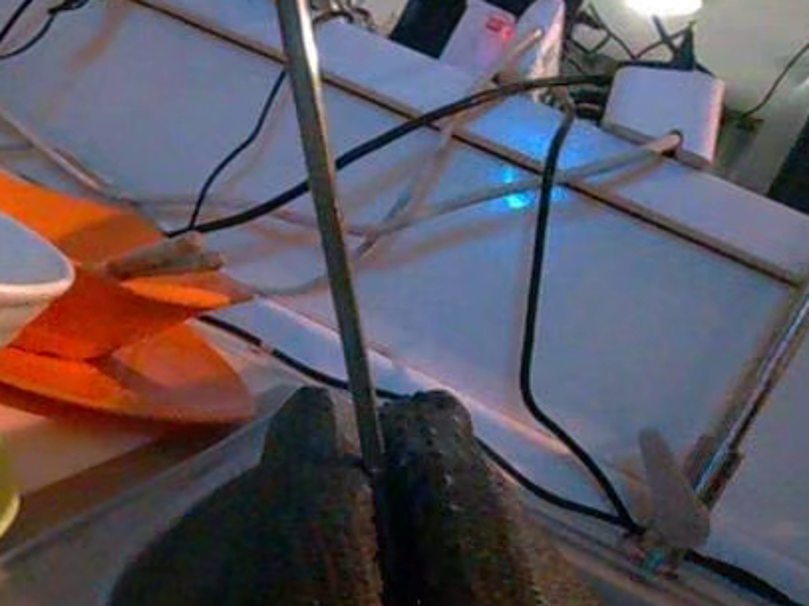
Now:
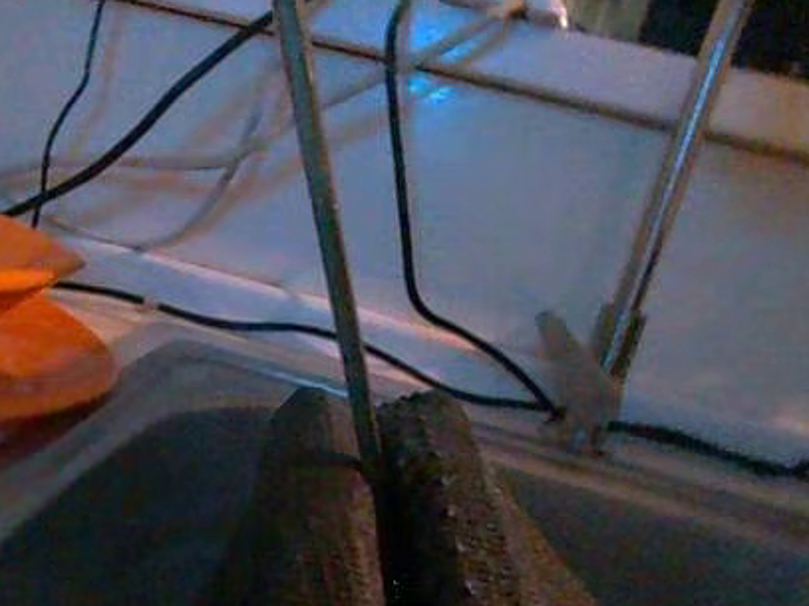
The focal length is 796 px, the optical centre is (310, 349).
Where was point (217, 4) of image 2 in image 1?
[391, 93]
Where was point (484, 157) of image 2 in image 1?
[609, 276]
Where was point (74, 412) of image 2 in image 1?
[213, 427]
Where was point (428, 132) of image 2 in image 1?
[560, 242]
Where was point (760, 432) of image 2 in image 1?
out of view
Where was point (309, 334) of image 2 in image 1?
hidden
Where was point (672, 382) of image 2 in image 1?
[752, 524]
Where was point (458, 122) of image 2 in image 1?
[590, 238]
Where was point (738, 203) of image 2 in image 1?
out of view
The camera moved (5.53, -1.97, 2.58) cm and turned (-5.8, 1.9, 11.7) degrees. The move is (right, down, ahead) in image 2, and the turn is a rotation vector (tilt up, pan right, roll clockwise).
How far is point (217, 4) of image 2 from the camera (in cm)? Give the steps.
Match in image 1: (391, 93)
Lens distortion: small
Corrected for the turn = (391, 93) rotated by (5.8, -1.9, -11.7) degrees = (303, -7)
Disparity in x = 303 - 217 = 86 px
Pixels from centre = 303 - 310 = -7 px
Depth = (focal length · move right - pixels from centre · move ahead) / disparity = (796 · 5.53 - (-7) · 2.58) / 86 = (4401.88 - (-18.06)) / 86 = 4419.94 / 86 = 51.4 cm
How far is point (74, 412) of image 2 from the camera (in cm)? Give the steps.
Match in image 1: (213, 427)
Lens distortion: small
Corrected for the turn = (213, 427) rotated by (5.8, -1.9, -11.7) degrees = (197, 368)
Disparity in x = 197 - 74 = 123 px
Pixels from centre = 197 - 310 = -113 px
Depth = (focal length · move right - pixels from centre · move ahead) / disparity = (796 · 5.53 - (-113) · 2.58) / 123 = (4401.88 - (-291.54)) / 123 = 4693.42 / 123 = 38.2 cm
